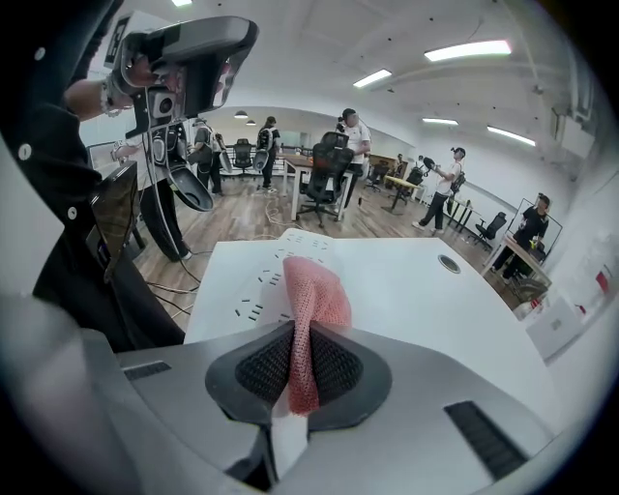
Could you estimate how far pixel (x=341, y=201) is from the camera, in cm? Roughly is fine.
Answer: approximately 207cm
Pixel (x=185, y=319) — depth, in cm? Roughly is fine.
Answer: approximately 78cm
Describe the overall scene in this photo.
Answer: A gripper with dark, textured pads holds a piece of fabric over a white table in a bright, open room with a wood-look floor. Several people stand around the room, some of them holding equipment, among desks and office chairs. The view is curved, as if through a fisheye lens.
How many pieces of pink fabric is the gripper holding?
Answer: The gripper is holding one piece of pink fabric.
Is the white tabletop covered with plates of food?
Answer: No, there are none.
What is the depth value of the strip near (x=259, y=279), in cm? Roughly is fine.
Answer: approximately 16cm
